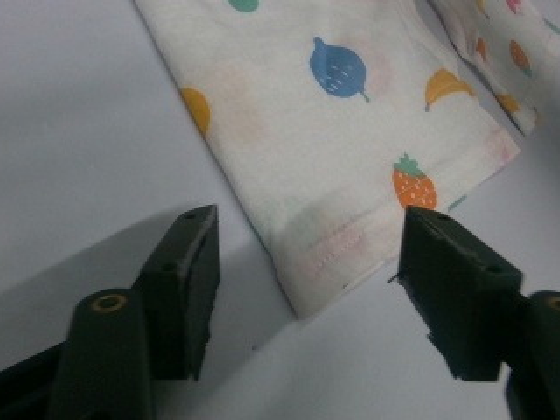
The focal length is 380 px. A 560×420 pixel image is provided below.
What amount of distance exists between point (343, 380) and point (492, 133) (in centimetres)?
15.5

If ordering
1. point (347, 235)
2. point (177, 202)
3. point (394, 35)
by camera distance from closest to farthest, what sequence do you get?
point (177, 202)
point (347, 235)
point (394, 35)

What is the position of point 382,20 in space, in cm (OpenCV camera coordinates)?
(5.1, -9.5, 18.9)

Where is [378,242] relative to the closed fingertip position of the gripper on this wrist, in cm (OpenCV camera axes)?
(2.7, 0.4, 2.5)

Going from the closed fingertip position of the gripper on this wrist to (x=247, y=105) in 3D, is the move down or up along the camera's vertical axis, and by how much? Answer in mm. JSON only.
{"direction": "up", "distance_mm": 44}

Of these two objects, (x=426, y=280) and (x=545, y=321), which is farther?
(x=426, y=280)

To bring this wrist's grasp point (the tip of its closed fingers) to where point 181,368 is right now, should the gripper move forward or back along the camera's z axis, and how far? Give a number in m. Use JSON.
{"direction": "back", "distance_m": 0.045}

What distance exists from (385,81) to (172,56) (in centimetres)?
9.9

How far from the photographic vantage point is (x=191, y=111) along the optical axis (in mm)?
124

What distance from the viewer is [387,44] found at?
18.6cm

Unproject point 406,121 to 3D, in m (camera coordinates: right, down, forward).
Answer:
(0.058, -0.041, 0.175)

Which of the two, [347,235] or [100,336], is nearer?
[100,336]

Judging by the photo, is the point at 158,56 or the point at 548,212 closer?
the point at 158,56

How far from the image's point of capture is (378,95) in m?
0.171

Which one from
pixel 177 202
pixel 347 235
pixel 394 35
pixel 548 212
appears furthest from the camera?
pixel 548 212

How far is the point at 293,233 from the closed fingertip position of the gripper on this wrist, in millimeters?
12

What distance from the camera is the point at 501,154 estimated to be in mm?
198

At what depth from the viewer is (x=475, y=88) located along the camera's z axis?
22.1 centimetres

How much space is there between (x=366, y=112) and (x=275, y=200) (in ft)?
0.217

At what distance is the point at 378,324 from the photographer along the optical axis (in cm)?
13.2

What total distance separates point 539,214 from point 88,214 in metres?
0.224

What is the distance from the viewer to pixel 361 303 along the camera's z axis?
5.19 inches

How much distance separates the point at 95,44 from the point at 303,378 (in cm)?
12.0

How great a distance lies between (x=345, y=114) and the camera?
0.157m

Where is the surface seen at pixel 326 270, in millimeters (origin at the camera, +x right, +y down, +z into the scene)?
(15, 20, 124)

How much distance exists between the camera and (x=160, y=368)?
0.069 m

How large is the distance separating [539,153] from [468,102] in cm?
7.2
